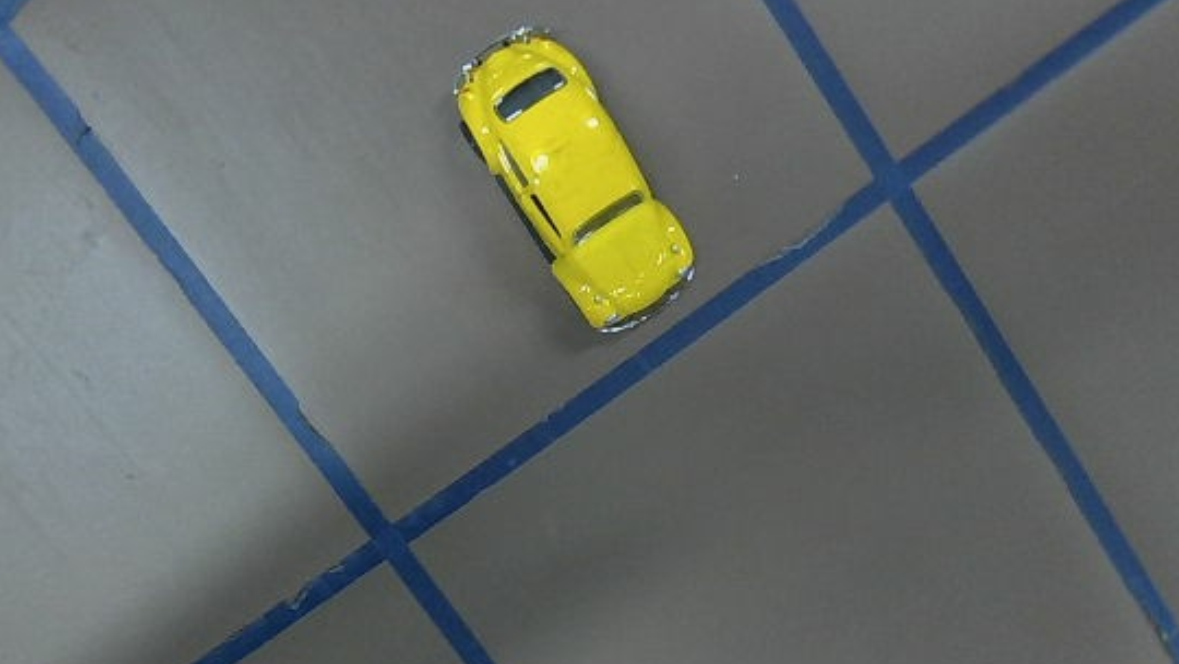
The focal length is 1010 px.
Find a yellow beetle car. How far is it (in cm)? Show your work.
Position in the image: (614, 245)
Endpoints: (488, 46), (658, 308)
Size in the image = √((658 − 488)² + (308 − 46)²) = 312 px
True size ≈ 11.4 cm
Distance from the camera = focal length × true size ÷ size in the image = 1010 × 11.4 ÷ 312 = 36.9 cm
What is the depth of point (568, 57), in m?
0.361
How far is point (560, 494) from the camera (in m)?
0.403
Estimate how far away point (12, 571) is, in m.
0.396
